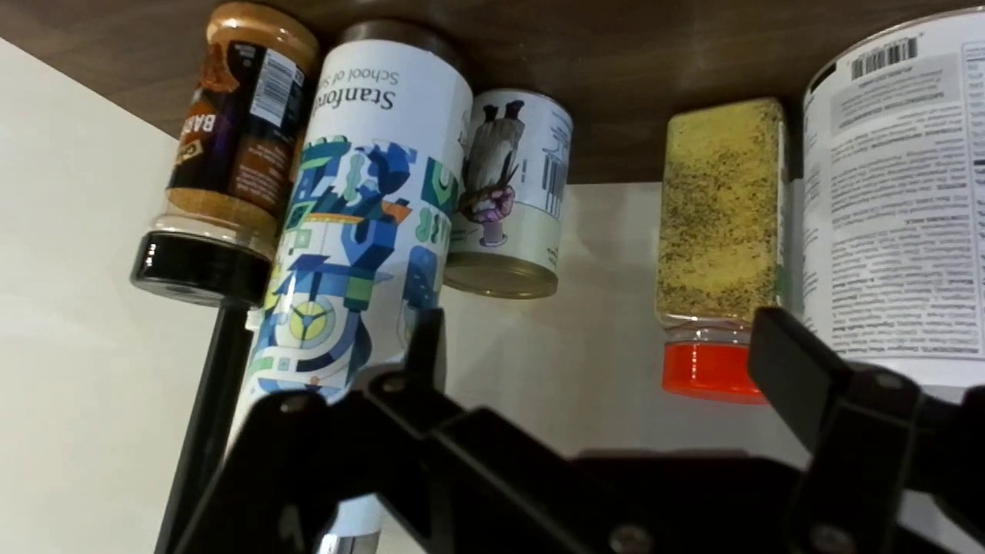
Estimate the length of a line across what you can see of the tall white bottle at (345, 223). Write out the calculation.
True size ~ 7.1 cm
Edges: (288, 209), (447, 248)
Size in pixels = sqrt((447 - 288)**2 + (248 - 209)**2) = 164 px
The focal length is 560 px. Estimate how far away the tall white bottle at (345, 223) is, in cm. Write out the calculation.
Depth = focal length * true size / size in pixels = 560 * 7.1 / 164 = 24.2 cm
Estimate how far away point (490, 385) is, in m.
0.515
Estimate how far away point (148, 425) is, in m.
0.637
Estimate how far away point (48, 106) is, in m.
0.829
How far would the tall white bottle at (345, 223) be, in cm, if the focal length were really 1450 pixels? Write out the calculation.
Depth = focal length * true size / size in pixels = 1450 * 7.1 / 164 = 62.8 cm
